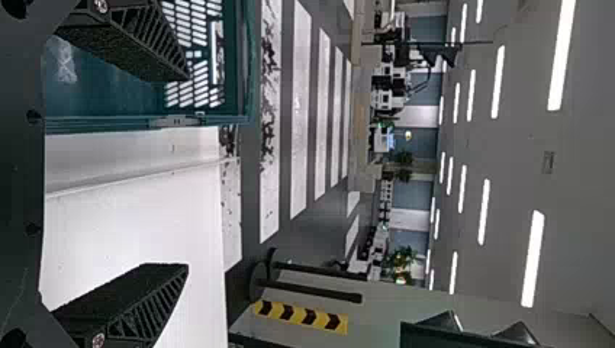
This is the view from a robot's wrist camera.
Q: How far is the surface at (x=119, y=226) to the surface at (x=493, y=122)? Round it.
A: Best guess: 22 feet.
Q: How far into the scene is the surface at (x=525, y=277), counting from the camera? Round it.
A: Close to 12 feet.
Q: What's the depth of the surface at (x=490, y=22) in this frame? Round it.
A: About 21 feet.
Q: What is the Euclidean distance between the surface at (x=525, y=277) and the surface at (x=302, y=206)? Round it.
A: About 9 feet.
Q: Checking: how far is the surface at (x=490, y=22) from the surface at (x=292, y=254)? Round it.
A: I get 21 feet.
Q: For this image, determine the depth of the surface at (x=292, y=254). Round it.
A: Around 12 feet.
